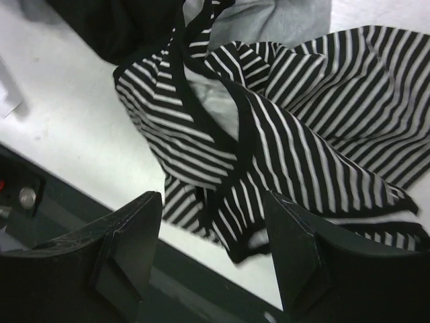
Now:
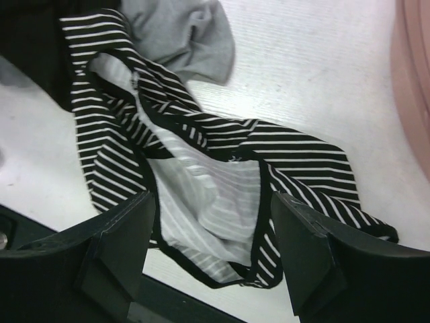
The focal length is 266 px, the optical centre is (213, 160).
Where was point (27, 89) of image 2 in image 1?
[55, 26]
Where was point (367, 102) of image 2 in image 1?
out of view
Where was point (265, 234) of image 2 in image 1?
hidden
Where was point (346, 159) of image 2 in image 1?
out of view
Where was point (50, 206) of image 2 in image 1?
[82, 169]
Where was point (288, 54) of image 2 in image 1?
[405, 21]
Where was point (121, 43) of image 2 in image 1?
out of view
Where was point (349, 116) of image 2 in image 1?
out of view
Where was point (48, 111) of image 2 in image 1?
[80, 57]
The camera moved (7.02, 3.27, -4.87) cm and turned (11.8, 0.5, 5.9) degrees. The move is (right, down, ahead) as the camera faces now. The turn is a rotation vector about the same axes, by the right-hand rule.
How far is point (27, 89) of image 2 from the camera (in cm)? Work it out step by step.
Same point in image 1: (55, 26)
Lens distortion: small
Corrected for the turn = (55, 26) rotated by (-11.8, -0.5, -5.9) degrees = (54, 104)
Disparity in x = 54 − 27 = 27 px
Pixels from centre = 54 − 213 = -159 px
Depth = (focal length × move right − pixels from centre × move ahead) / disparity = (266 × 7.02 − (-159) × (-4.87)) / 27 = (1867.32 − 774.33) / 27 = 1092.99 / 27 = 40.5 cm
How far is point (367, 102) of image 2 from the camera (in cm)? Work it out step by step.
Same point in image 1: out of view, so can't triangulate
Estimated depth ≈ 27.9 cm
